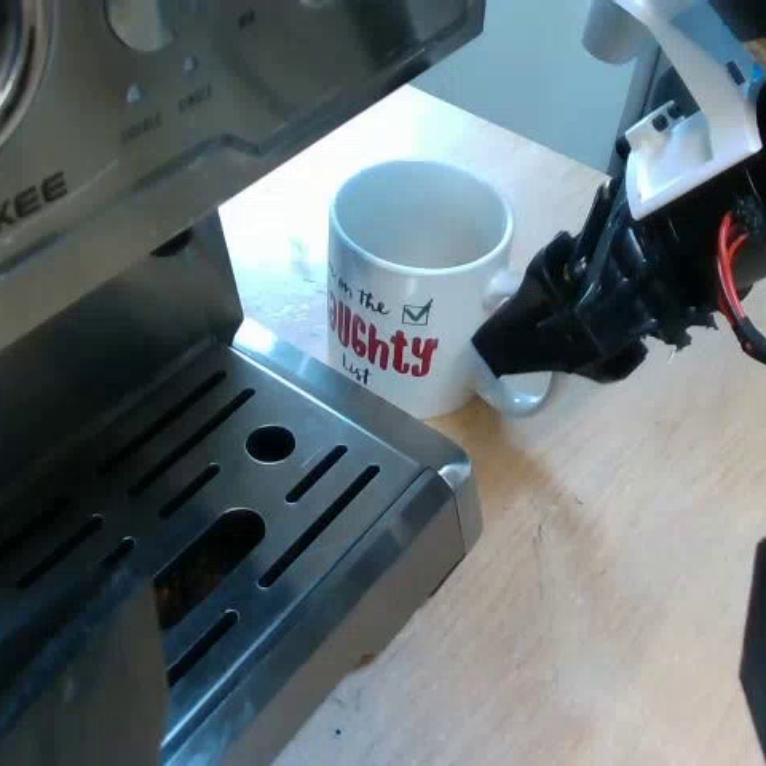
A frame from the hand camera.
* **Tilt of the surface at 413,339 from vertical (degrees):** 2°
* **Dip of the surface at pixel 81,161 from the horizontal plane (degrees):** 88°
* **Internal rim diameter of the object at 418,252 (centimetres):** 7.8 cm
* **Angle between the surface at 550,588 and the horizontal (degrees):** 0°
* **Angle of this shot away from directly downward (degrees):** 43°
